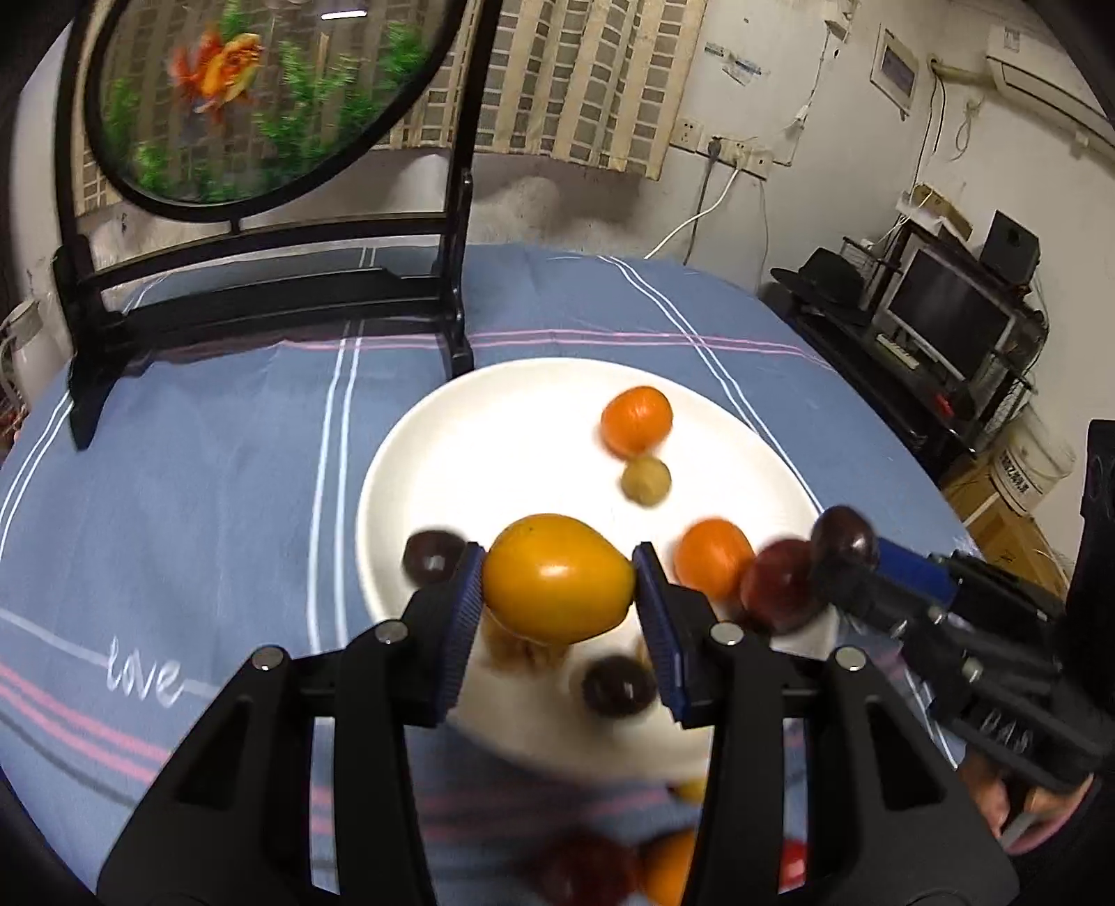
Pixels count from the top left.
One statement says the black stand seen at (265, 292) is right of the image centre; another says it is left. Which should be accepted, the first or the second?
the second
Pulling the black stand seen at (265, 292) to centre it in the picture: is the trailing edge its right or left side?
left
